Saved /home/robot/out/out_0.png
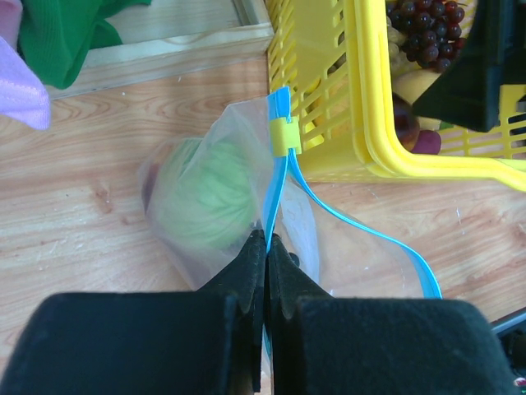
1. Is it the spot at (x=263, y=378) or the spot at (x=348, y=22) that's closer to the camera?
spot at (x=263, y=378)
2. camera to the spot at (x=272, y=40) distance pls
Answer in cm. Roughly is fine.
37
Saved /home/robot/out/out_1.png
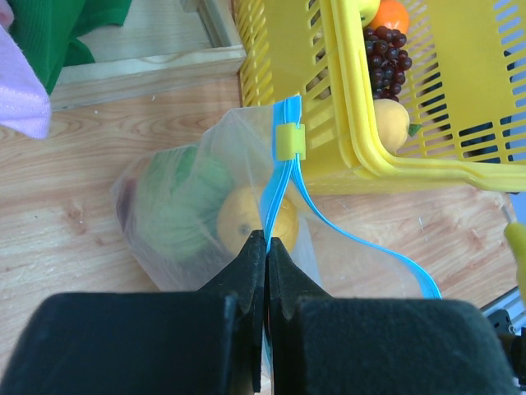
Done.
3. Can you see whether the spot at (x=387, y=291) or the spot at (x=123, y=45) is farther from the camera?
spot at (x=387, y=291)
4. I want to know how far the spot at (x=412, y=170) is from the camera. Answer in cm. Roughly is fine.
19
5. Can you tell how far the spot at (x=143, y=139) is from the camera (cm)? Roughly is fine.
36
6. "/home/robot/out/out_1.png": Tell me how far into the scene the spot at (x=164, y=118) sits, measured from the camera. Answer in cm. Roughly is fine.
38
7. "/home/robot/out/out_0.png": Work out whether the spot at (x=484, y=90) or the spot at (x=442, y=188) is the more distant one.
spot at (x=442, y=188)
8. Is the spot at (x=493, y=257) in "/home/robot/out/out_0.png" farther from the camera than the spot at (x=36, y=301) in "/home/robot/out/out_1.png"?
yes
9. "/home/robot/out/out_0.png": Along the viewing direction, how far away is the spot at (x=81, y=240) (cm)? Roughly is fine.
32
